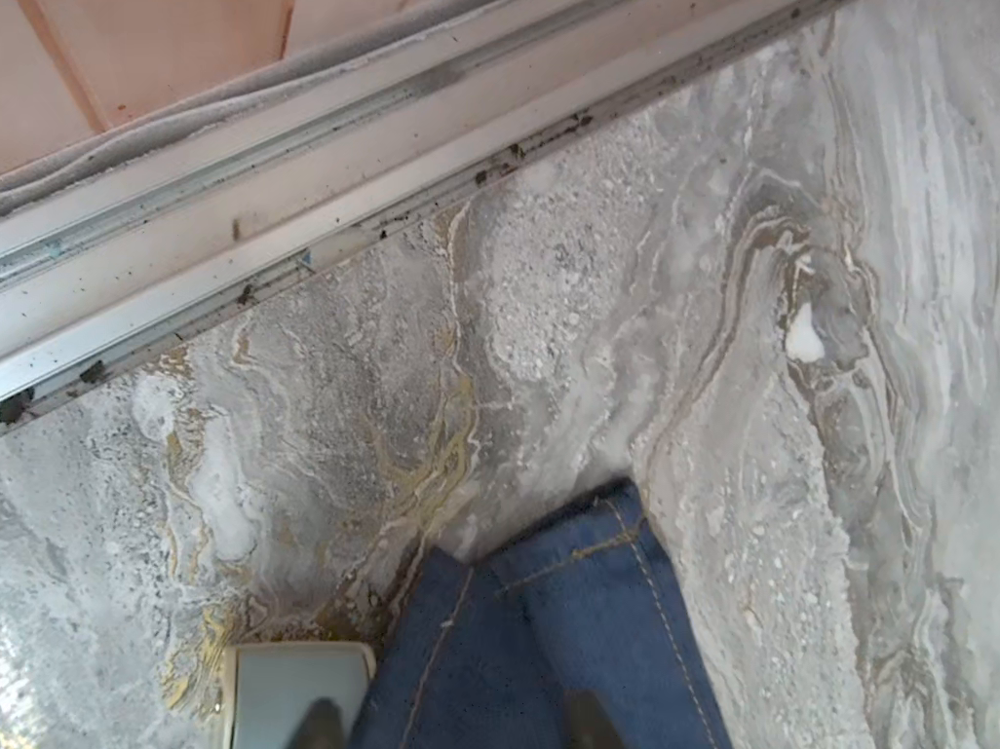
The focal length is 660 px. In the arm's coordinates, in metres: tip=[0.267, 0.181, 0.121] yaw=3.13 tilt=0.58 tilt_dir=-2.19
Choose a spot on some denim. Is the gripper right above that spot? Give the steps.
Denim: pixel (557, 618)
Where the gripper would land: (329, 529)
Offset right in the picture: about 0.073 m
Offset up in the picture: about -0.033 m
Picture right, in the arm's axes = (cos(yaw), sin(yaw)) = (cos(3.13), sin(3.13)) = (-1.000, 0.012)
Picture up, in the arm's axes = (-sin(yaw), cos(yaw)) = (-0.012, -1.000)
Move = offset right * picture right + offset up * picture up = 0.073 * (-1.000, 0.012) + (-0.033) * (-0.012, -1.000) = (-0.073, 0.034) m
Target = tip + move = (0.267, 0.181) + (-0.073, 0.034) = (0.194, 0.215) m
Distance to move = sqrt((-0.073)^2 + 0.034^2) = 0.081 m
Lined up (within 0.02 m)? 0.081 >= 0.02, so no
